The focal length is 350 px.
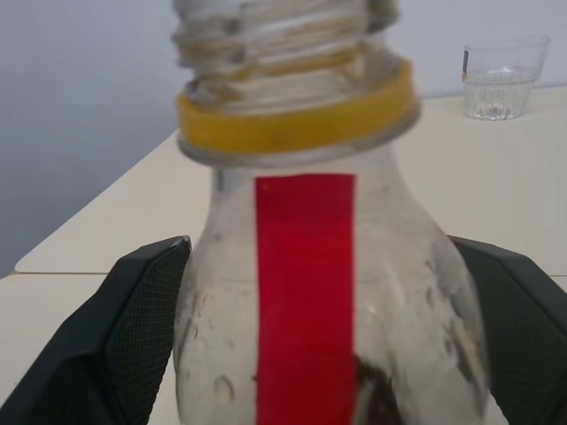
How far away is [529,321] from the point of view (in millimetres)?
64

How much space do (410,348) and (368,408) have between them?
1.8cm

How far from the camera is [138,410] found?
65 mm

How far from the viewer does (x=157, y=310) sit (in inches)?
2.88

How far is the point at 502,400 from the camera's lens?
2.80 inches

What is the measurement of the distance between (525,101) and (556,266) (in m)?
0.30

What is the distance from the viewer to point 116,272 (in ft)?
0.24

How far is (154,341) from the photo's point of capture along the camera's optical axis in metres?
0.07

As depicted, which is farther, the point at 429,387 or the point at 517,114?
the point at 517,114

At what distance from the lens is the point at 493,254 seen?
2.99 inches

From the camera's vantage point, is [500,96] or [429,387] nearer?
[429,387]

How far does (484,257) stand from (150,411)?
0.255 feet

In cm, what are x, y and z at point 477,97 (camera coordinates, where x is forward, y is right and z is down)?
(41.3, 23.1, -13.9)

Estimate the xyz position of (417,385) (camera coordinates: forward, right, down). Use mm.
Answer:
(78, 30, 39)

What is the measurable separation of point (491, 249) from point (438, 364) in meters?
0.03

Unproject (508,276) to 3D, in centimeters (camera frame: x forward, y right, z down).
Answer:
(7.0, 4.6, 1.3)

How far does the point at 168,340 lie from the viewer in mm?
77

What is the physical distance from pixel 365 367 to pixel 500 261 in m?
0.04

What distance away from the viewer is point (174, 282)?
0.272 ft
